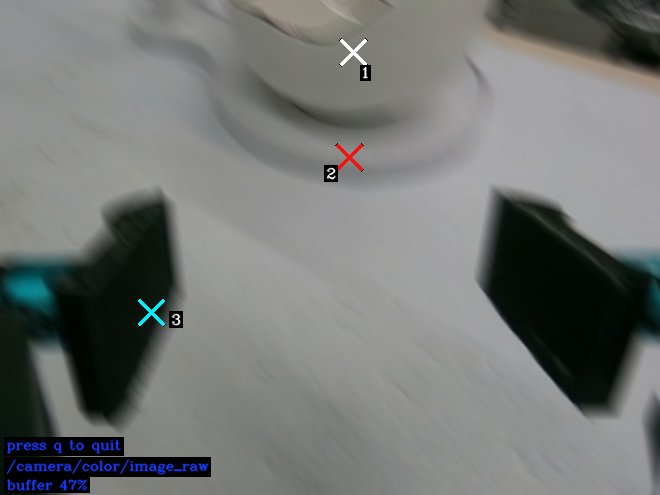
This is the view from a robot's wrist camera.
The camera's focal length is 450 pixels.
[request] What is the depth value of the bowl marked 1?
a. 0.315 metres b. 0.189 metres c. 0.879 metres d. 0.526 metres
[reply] b
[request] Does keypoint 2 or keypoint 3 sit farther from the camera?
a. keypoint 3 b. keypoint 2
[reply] b
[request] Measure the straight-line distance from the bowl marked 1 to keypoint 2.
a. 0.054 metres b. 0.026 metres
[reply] a
